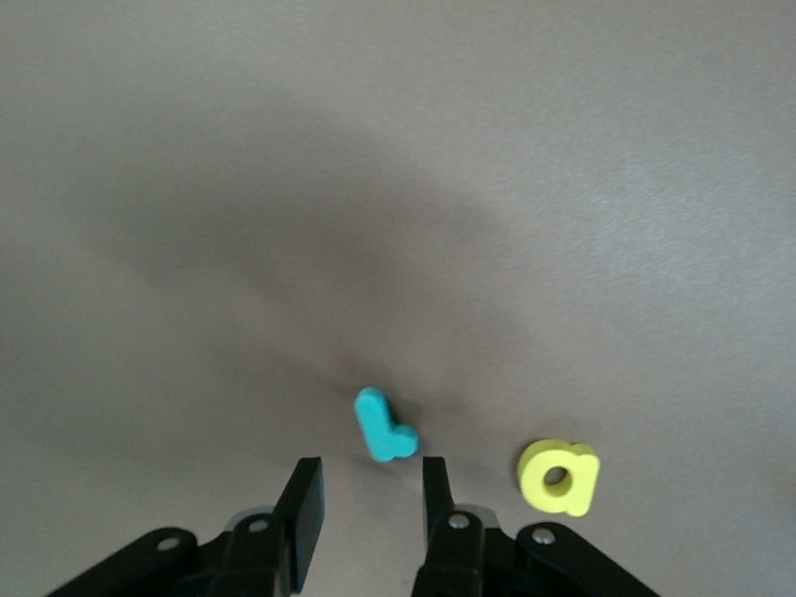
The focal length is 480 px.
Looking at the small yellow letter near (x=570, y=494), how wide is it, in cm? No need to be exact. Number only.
3
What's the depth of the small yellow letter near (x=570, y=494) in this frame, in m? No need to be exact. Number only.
0.17
